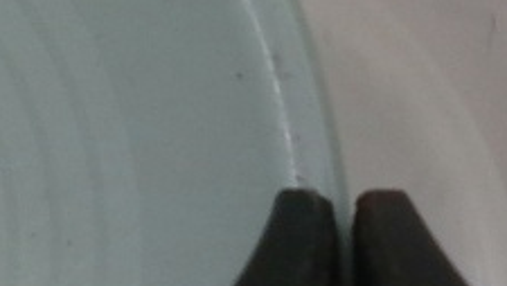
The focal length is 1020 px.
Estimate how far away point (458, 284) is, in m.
0.094
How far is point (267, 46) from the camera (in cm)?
23.4
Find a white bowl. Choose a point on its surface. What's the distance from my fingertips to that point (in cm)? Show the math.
Where the fingertips would meet: pixel (331, 284), depth ~ 11.9 cm
White bowl: pixel (451, 161), depth ~ 21.8 cm
Forward = object depth - fingertip depth = 21.8 - 11.9 = 9.9 cm
Right of the fingertips ~ 3.2 cm
Down from the fingertips ~ 0.0 cm
Total distance = sqrt(forward**2 + right**2 + down**2) = sqrt(9.9**2 + 3.2**2 + 0.0**2) = 10.4 cm
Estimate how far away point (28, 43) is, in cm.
14.2
